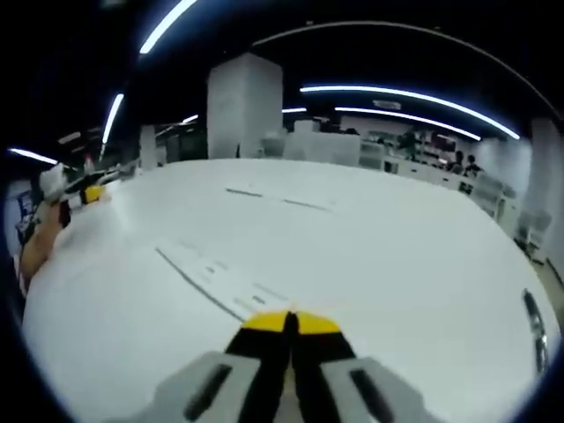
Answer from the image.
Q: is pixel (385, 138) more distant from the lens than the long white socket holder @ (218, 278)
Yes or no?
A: yes
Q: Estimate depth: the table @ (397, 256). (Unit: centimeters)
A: approx. 18.4 cm
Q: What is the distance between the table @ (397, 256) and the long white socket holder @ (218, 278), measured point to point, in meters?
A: approx. 0.190 m
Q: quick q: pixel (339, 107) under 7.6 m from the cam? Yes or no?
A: yes
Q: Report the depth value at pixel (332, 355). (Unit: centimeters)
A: approx. 6.5 cm
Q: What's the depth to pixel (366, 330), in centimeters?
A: approx. 10.6 cm
